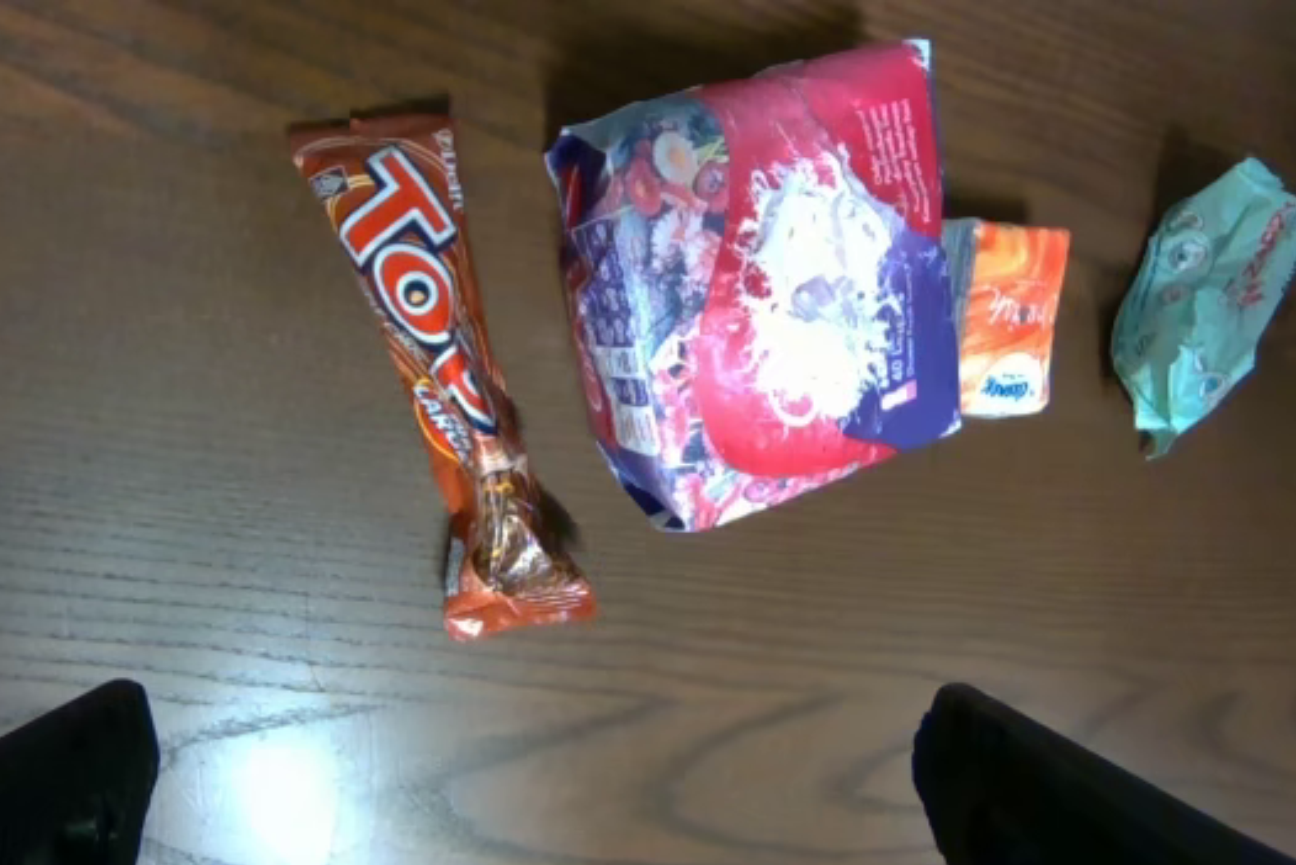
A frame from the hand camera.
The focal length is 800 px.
**Does a push to the right in the image carry the teal foil packet @ (1220, 262) toward or away from the orange packet @ (375, 163)?**
Away from.

**Moving the orange packet @ (375, 163) only sideways to close the gap with the teal foil packet @ (1220, 262), does it go left or right?**
Right.

